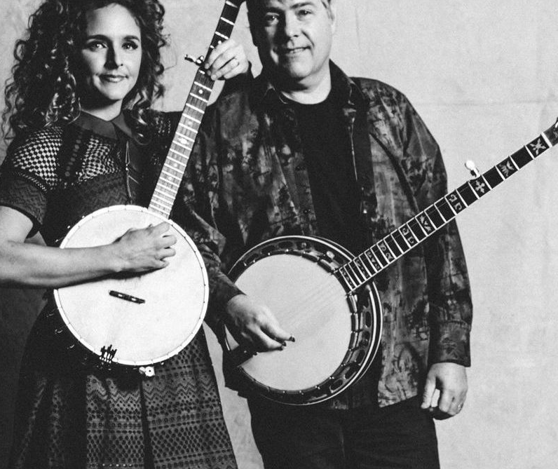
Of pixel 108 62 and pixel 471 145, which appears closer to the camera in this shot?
pixel 108 62

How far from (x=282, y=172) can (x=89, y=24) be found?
0.60 meters

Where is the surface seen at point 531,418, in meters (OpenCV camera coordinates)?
(0.95, 0.69, 3.40)

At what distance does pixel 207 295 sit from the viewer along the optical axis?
206 centimetres

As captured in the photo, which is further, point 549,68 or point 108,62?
point 549,68

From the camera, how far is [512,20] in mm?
3269

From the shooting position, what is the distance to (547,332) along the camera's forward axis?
3361 mm

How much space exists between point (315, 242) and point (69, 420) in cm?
70

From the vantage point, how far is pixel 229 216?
224 centimetres

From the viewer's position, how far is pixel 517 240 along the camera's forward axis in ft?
10.9

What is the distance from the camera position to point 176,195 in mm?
2176

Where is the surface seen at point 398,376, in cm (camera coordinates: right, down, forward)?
(29, 34, 217)

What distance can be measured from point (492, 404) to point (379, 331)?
1429 millimetres

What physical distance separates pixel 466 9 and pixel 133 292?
1.86 meters

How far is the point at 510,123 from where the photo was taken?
3294 mm

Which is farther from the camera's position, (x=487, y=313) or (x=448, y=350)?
(x=487, y=313)

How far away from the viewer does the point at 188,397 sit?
2.08 m

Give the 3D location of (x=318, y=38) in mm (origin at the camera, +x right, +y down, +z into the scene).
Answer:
(97, -483, 2178)

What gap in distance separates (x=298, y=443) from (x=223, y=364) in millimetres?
264

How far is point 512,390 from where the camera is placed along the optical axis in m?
3.39

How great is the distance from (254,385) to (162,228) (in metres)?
0.45
